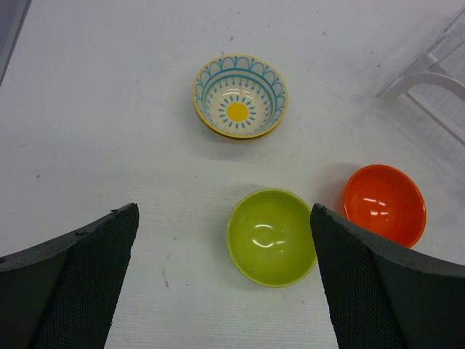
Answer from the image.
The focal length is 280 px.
Give the lateral move that would center the gripper on the lime-green bowl @ (270, 241).
It comes to 2 inches to the right.
Give the lateral move that would center the gripper on the orange-red bowl @ (383, 200).
It comes to 8 inches to the right.
is the cream blue-rimmed bowl @ (240, 92) on the gripper's right side
yes
Let me know the depth of the orange-red bowl @ (383, 200).
15 inches.
Question for the scene: gripper goes 9 inches ahead in its facing direction — is the lime-green bowl @ (270, 241) still beyond it?
no
How much further along its pointing direction must the tool tip go to reach the level of the cream blue-rimmed bowl @ (240, 92)?
11 inches ahead.
